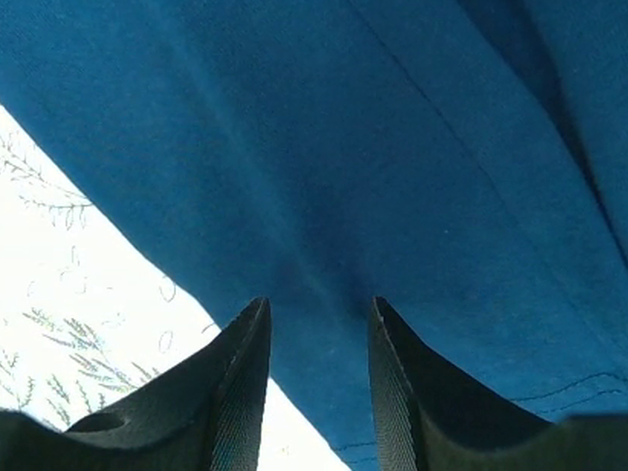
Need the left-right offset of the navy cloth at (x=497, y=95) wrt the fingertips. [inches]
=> 1.4 in right to line up with the navy cloth at (x=497, y=95).
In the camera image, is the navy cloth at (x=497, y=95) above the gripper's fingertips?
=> Yes.
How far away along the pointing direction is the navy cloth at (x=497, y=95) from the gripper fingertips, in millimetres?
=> Roughly 13 mm ahead of the tips.
